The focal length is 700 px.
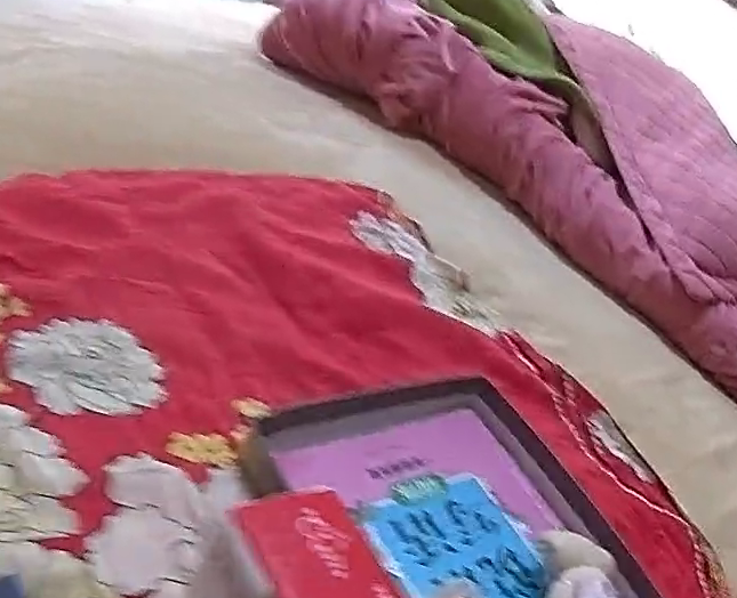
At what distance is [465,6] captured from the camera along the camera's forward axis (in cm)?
123.3

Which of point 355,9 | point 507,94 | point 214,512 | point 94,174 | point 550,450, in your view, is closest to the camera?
point 214,512

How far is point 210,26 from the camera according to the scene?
58.01 inches

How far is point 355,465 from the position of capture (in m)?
0.482

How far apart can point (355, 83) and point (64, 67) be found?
49.6 cm

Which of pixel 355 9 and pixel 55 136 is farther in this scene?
pixel 355 9

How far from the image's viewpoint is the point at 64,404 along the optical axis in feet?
1.453

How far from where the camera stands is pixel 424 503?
478 mm

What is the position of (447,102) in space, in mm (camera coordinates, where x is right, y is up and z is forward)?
(144, 324, 1129)

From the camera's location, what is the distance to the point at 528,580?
45.2 cm

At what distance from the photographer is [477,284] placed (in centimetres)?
81.2

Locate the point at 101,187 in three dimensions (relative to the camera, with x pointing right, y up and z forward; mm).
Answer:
(-264, 122, 679)

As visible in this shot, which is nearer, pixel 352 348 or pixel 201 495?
pixel 201 495

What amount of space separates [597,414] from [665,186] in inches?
19.28

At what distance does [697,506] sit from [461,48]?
819mm

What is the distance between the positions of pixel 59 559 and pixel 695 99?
130.4 centimetres

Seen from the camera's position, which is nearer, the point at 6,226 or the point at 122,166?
the point at 6,226

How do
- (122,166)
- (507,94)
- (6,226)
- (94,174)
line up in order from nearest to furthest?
(6,226) < (94,174) < (122,166) < (507,94)

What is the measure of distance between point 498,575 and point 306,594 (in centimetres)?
20.4

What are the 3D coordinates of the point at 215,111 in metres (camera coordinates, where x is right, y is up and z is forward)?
(-0.210, 0.285, 1.012)

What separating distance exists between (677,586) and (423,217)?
548mm

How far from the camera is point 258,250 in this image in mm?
668

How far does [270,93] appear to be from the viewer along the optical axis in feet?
3.791
